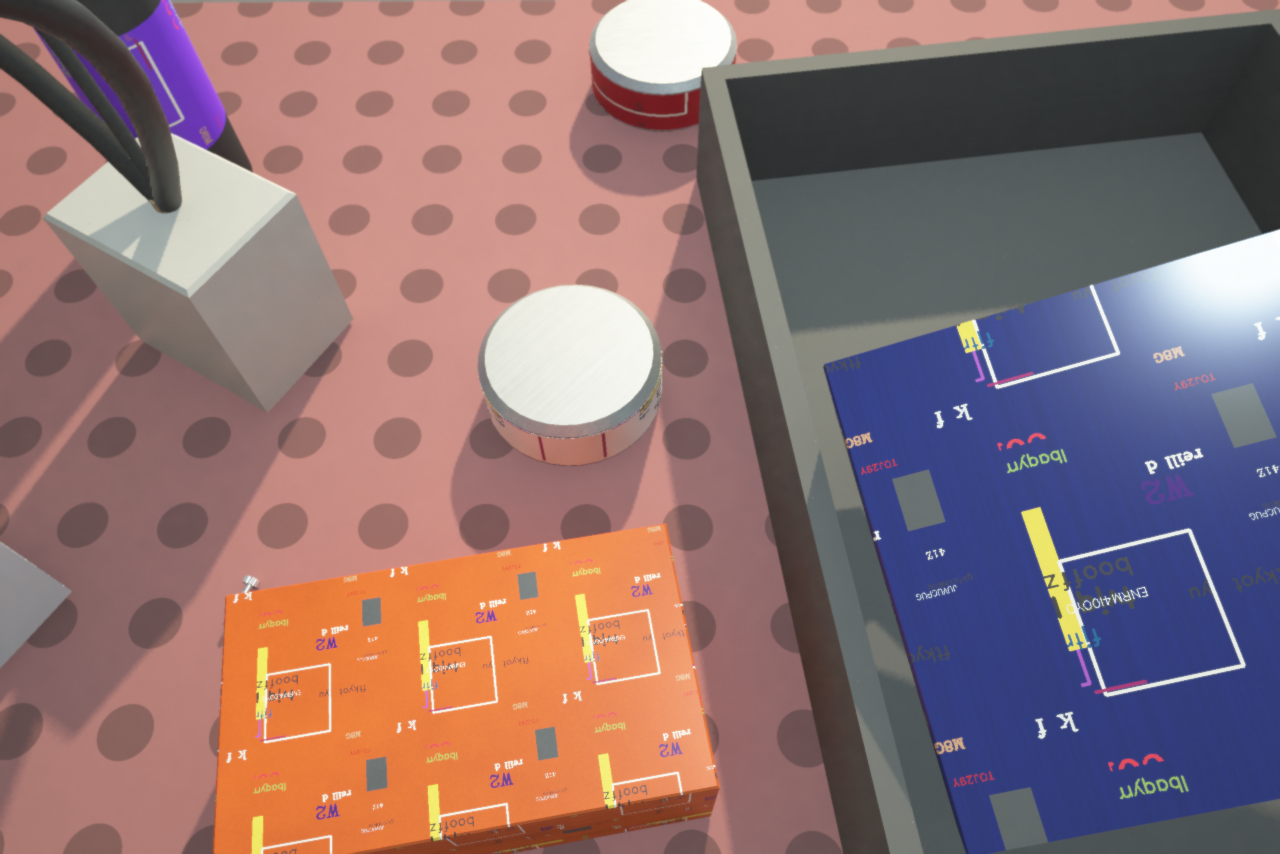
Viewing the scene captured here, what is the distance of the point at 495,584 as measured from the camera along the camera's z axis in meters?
0.352

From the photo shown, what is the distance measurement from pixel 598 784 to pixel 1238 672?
0.198 metres

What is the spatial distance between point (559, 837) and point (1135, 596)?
214mm

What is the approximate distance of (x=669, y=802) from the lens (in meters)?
0.324

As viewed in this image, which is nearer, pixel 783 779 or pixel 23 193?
pixel 783 779

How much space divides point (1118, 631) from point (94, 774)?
0.382m

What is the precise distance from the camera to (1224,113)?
526 millimetres

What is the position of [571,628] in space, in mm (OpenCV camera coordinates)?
(-25, 72, 344)

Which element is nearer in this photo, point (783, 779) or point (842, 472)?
point (783, 779)

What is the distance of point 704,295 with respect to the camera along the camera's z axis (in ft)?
1.632

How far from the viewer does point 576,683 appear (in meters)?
0.334

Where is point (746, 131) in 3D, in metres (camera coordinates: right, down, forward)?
(0.056, -0.155, 0.501)

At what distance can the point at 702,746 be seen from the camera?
1.057 feet

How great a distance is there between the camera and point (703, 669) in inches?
15.71

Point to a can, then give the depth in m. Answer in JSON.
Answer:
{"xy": [571, 374], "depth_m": 0.432}

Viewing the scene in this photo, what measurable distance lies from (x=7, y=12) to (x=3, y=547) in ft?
0.759

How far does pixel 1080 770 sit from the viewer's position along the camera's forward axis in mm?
286

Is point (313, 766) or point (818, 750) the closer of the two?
point (313, 766)
